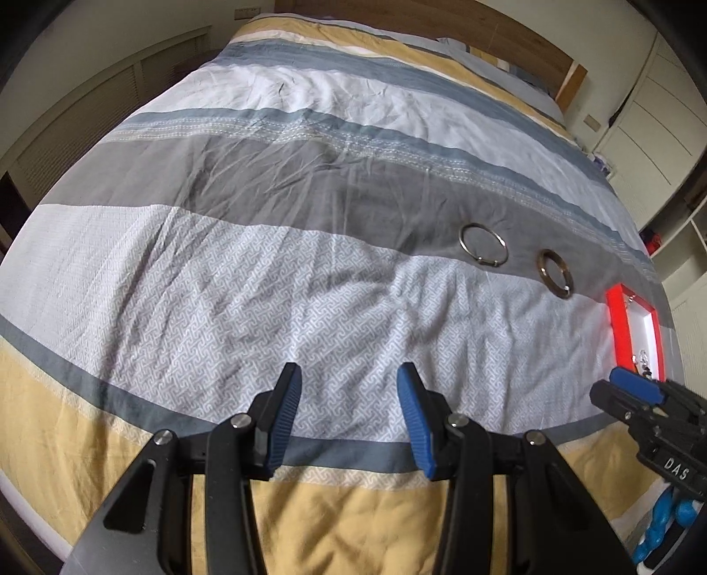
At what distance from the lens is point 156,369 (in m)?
0.164

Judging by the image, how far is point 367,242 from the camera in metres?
0.260

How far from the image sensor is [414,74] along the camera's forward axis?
66.0cm

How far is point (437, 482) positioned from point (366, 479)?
57 millimetres

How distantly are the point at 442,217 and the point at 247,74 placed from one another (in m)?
0.603

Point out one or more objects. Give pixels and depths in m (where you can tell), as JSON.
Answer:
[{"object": "wooden headboard", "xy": [441, 21]}, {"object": "thin silver bangle", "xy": [483, 246]}, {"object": "red box", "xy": [622, 328]}, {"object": "bed", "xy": [308, 275], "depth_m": 0.230}, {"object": "slatted wall panel", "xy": [88, 115]}, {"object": "thicker brown bangle", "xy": [553, 275]}]

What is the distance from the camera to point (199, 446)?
0.221 feet

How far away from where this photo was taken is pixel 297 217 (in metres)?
0.257

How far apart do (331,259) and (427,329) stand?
104 millimetres

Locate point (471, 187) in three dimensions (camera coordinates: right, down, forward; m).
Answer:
(0.181, -0.165, 0.352)

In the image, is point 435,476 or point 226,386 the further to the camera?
point 226,386

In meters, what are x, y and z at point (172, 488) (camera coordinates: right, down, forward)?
(-0.048, 0.052, 0.048)

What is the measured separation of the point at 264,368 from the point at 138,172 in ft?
1.044

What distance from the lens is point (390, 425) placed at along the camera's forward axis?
182mm

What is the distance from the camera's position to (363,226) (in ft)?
0.879

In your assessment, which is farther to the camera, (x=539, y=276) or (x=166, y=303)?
(x=539, y=276)

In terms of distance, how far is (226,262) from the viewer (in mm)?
221

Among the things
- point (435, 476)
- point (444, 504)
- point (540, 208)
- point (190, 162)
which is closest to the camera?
point (435, 476)
